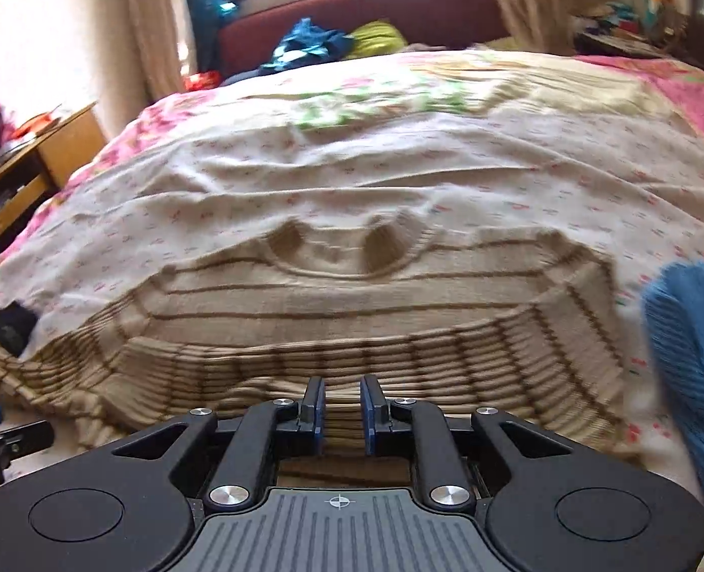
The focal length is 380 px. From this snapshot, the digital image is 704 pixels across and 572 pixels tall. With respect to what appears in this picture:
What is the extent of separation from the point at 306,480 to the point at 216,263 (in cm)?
21.3

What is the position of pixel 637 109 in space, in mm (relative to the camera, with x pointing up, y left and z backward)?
(291, -467, -433)

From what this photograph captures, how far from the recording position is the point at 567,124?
0.431m

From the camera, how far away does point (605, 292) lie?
19.8cm

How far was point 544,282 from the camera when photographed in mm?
228

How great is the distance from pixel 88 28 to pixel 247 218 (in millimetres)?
2242

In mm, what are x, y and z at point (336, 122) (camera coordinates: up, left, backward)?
(247, 22, -532)

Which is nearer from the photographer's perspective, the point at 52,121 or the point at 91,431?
the point at 91,431

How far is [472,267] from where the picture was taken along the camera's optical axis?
0.839 feet

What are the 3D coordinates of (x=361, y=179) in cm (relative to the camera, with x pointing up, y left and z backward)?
(11.6, -1.0, -40.2)

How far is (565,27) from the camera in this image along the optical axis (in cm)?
122.2

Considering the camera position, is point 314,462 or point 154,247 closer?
point 314,462

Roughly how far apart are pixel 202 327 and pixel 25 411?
0.204 meters

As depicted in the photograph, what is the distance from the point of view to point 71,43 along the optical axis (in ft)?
4.341

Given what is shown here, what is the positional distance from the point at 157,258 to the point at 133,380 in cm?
17.1

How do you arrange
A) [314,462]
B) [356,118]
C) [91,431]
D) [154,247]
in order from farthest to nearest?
[356,118] > [154,247] > [91,431] > [314,462]

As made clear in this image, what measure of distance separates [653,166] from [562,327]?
0.336 meters

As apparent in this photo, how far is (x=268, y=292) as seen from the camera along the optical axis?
0.278 m

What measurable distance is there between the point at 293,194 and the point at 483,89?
40.7 centimetres

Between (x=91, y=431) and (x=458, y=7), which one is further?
(x=458, y=7)

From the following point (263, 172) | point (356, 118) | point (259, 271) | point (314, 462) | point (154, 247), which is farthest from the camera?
point (356, 118)

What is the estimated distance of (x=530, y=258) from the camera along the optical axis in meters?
0.243

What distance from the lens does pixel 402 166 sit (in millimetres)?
400
